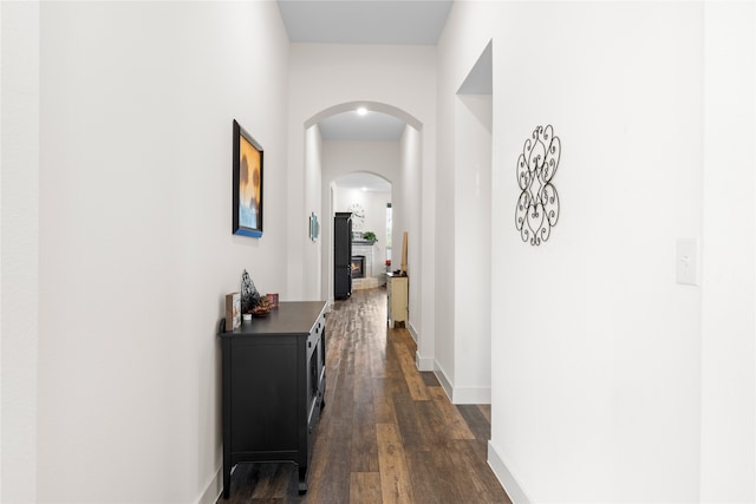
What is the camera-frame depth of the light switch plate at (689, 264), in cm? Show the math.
Opposite edges: (687, 237), (687, 285)
Physical size across the view ≈ 11.0 cm
Size in the image = 285 − 237 = 48 px
Focal length ≈ 440 px
Distance = focal length × physical size / size in the image = 440 × 11.0 / 48 = 100.8 cm
